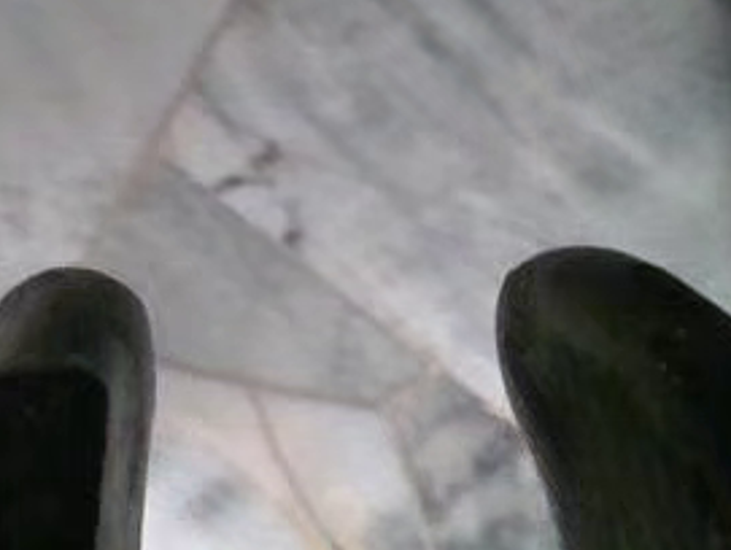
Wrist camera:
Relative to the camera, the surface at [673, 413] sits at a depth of 75 mm.
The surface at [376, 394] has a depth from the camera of 673 mm.
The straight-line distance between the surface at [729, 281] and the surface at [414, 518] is 241 mm.
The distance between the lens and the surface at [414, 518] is 681 mm.
